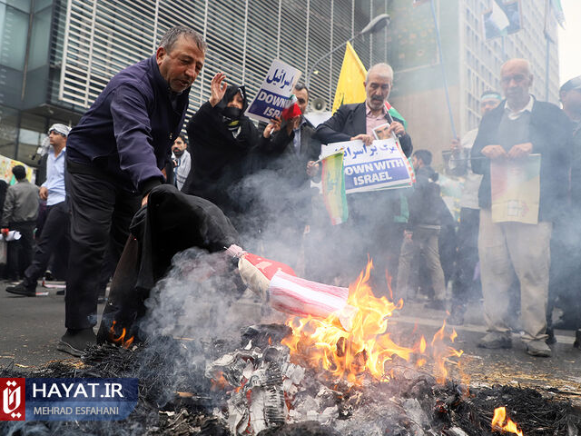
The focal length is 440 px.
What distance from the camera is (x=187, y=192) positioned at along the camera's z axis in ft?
12.8

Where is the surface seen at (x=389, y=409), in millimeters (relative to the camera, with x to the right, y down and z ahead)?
(364, 699, 1601)

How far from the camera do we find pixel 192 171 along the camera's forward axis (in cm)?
394

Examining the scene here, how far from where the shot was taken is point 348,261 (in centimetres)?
430

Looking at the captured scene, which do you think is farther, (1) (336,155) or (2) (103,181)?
(1) (336,155)

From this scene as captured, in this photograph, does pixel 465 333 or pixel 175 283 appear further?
pixel 465 333

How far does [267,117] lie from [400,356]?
8.17 feet

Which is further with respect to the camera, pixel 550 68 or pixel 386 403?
pixel 550 68

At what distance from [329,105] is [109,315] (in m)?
16.6

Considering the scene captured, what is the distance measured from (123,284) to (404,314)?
3.54 m

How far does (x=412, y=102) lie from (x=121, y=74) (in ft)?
43.0

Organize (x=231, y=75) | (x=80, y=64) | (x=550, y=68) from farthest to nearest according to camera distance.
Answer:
(x=231, y=75) > (x=80, y=64) > (x=550, y=68)

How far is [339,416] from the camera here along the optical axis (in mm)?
1643

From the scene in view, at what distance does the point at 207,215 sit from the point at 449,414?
4.36 feet

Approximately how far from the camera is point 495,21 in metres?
7.21

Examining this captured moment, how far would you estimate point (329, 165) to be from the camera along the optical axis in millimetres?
4365

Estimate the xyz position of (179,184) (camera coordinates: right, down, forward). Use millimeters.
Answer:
(-1565, -467, 6263)

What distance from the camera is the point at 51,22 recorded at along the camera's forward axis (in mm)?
12115

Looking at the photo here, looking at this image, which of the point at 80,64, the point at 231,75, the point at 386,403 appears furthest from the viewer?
the point at 231,75

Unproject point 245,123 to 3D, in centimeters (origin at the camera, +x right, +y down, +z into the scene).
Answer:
(-40, -84, 393)

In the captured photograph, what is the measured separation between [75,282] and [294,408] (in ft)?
6.06

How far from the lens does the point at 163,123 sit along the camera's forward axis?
9.47ft

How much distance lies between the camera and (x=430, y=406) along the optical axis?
1684mm
